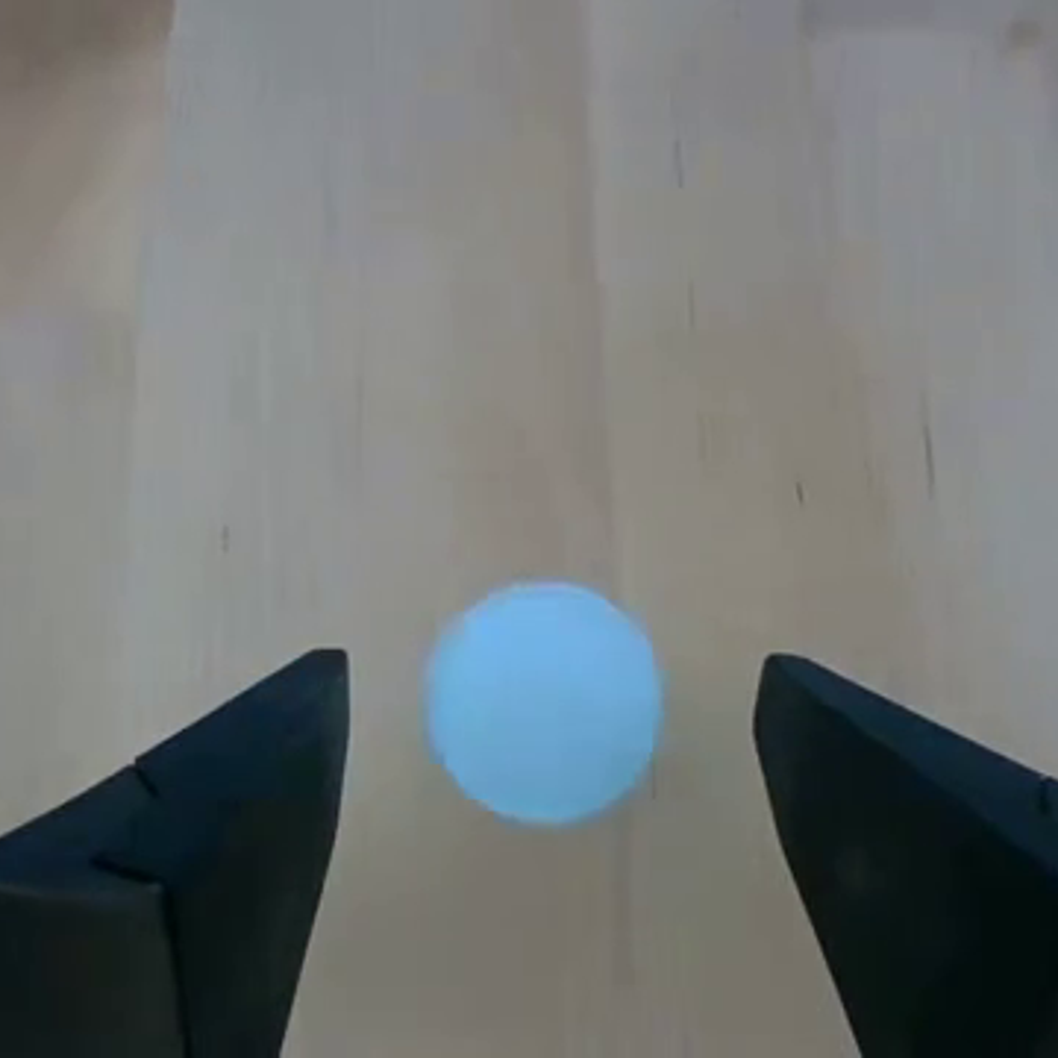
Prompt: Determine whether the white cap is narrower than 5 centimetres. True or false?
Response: True

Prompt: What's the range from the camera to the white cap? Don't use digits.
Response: Ten centimetres

